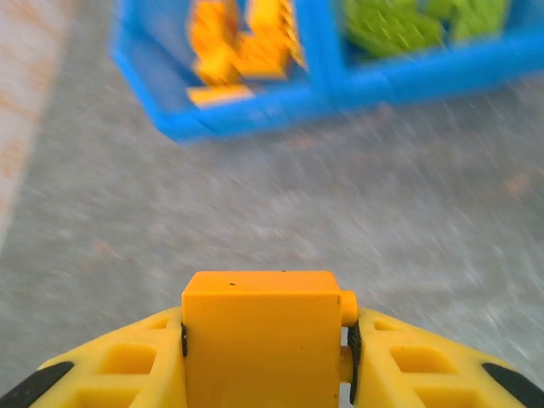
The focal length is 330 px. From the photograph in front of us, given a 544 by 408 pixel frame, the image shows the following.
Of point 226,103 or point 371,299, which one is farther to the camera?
point 226,103

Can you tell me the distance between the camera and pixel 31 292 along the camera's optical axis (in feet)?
1.214

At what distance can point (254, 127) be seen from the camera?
28.9 centimetres

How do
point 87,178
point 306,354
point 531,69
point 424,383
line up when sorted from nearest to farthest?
point 424,383 < point 306,354 < point 531,69 < point 87,178

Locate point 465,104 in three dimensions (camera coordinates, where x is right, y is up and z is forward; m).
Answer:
(0.149, 0.076, 0.258)

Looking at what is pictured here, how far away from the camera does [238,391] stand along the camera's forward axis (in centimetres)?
8.2

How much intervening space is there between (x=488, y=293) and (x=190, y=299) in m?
0.220

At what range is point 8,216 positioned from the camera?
417 mm

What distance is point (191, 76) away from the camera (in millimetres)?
328

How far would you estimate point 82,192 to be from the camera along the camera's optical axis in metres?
0.381

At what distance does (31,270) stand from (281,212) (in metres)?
0.307

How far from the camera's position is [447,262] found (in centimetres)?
23.5

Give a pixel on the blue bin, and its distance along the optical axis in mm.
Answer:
[255,115], 271 mm

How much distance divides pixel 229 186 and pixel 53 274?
0.230m

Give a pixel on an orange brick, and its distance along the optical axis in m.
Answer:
[259,310], 0.080 m

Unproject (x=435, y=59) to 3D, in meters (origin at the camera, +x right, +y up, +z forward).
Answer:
(0.106, 0.093, 0.217)

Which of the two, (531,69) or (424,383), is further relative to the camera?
(531,69)

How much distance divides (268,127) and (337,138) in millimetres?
68

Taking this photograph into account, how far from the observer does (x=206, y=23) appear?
0.318 meters
